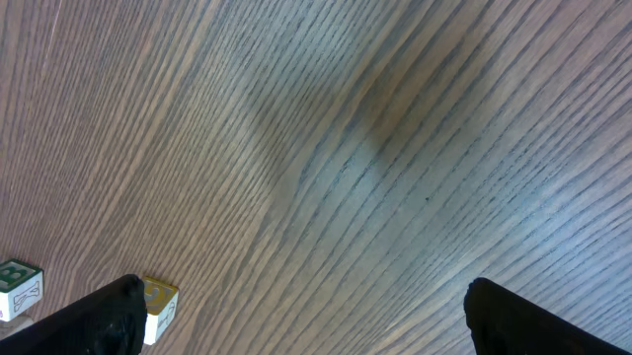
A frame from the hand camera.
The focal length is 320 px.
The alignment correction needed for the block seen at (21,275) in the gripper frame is 23.8 cm to the left and 10.9 cm down.
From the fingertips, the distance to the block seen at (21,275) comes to 29.1 cm.
